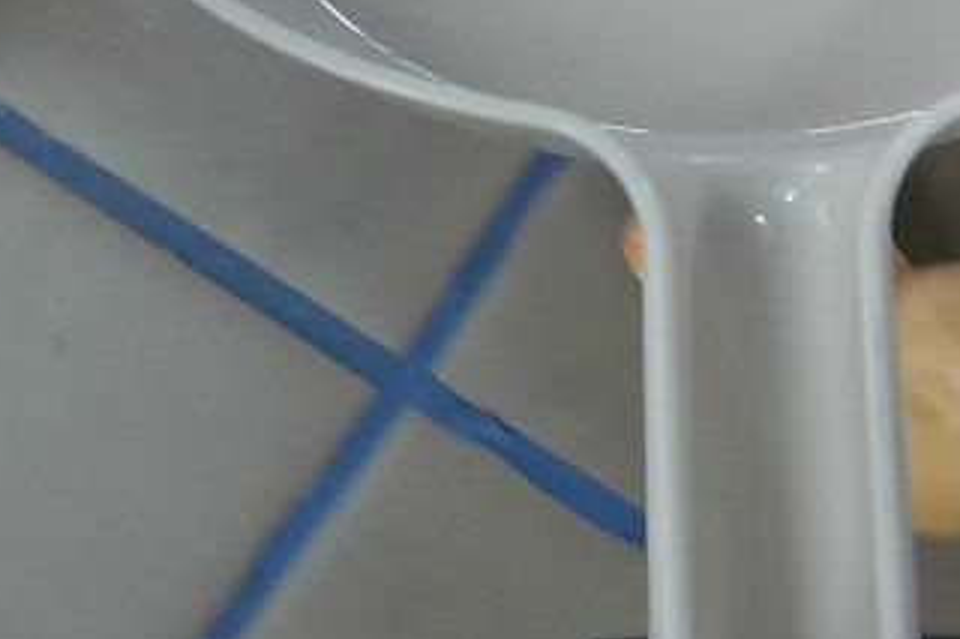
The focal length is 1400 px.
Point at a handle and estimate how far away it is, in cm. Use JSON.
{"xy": [781, 541], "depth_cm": 15.6}
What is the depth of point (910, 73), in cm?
23.3
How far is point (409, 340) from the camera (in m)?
0.364
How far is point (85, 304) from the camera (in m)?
0.365
